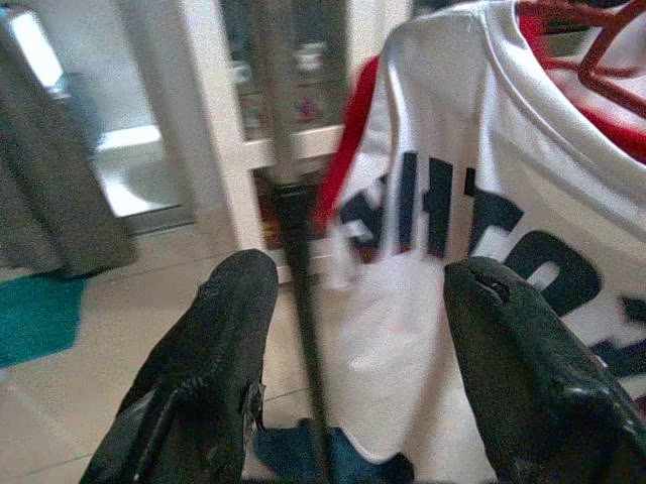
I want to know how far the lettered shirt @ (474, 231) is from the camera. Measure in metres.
Around 0.324 metres
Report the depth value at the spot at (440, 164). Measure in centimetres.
Around 33.4 centimetres
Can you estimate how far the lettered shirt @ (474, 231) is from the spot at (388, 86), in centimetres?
Around 13.7 centimetres
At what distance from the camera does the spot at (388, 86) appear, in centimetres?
Around 33.3 centimetres
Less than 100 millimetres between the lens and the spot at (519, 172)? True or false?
False
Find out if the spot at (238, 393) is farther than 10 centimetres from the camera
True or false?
False
